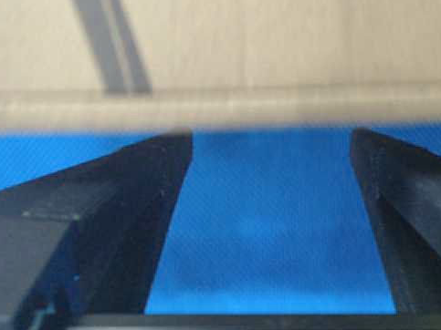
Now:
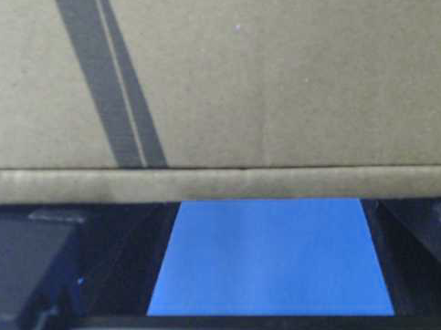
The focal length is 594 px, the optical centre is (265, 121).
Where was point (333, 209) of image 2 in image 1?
[378, 287]
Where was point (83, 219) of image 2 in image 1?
on the gripper
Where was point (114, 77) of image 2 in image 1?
moved
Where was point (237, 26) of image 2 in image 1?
moved
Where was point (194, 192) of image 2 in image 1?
moved
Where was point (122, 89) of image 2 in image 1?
moved
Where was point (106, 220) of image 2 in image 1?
on the gripper
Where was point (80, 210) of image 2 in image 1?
on the gripper
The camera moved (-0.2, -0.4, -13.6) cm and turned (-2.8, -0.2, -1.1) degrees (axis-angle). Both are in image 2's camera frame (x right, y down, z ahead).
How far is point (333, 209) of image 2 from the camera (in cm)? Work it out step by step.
Same point in image 1: (378, 287)
Lens distortion: small
Corrected for the turn = (378, 287) rotated by (2.8, 0.2, 1.1) degrees = (376, 258)
Disparity in y = 258 - 209 = 49 px
Pixels from centre = 258 - 121 = 137 px
Depth = (focal length * move down - pixels from centre * move ahead) / disparity = (594 * (-0.4) - 137 * (-13.6)) / 49 = (-237.6 - (-1863.2)) / 49 = 1625.6 / 49 = 33.2 cm
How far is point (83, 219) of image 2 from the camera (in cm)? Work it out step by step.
Same point in image 1: it moves with the camera, so can't triangulate
Depth ~ 9.3 cm
